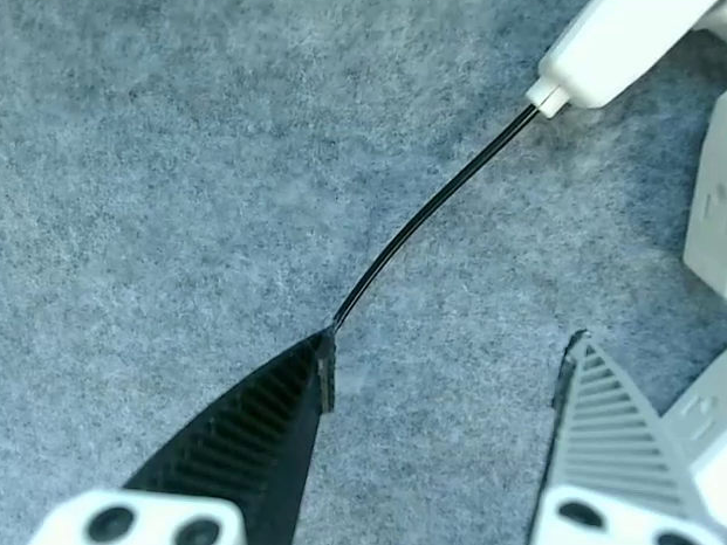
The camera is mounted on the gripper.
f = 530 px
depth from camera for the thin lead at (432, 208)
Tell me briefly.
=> 17.0 cm.
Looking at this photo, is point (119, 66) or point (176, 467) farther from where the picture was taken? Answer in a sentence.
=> Point (119, 66) sits farther back.
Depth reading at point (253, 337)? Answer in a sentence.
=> Point (253, 337) sits about 20.6 cm away.
